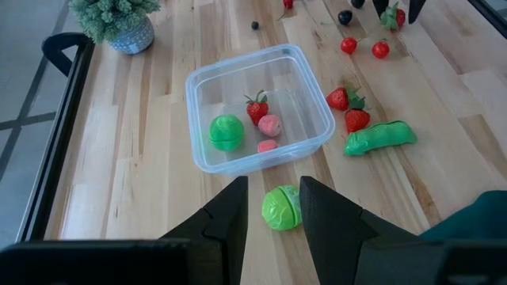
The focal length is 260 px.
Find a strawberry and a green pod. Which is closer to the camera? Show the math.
Strawberry: pixel (257, 107), depth ~ 36.0 cm
Green pod: pixel (390, 134), depth ~ 32.1 cm
Comparison: 32.1 < 36.0
Answer: green pod
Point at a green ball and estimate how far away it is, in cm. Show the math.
Pixel: (280, 204)
Opposite edges: (278, 187), (283, 230)
Span in the image = sqrt((283 - 278)**2 + (230 - 187)**2) = 43 px
Real span ~ 4.9 cm
Depth = focal length * real span / span in the image = 260 * 4.9 / 43 = 29.6 cm
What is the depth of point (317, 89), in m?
0.330
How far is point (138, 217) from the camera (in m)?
0.352
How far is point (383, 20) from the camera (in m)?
0.455
